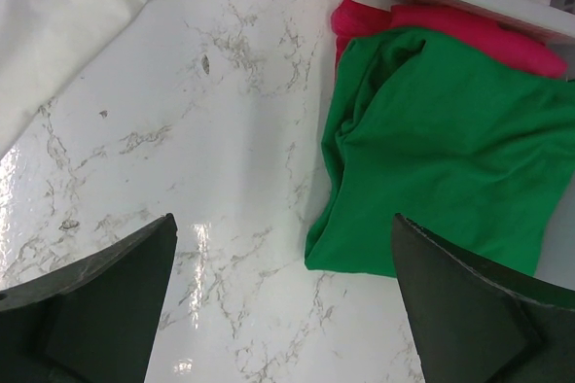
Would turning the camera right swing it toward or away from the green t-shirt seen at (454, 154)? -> Toward.
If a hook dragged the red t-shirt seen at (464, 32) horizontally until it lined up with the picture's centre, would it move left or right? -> Left.
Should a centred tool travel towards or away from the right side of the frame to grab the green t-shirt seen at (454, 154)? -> Towards.
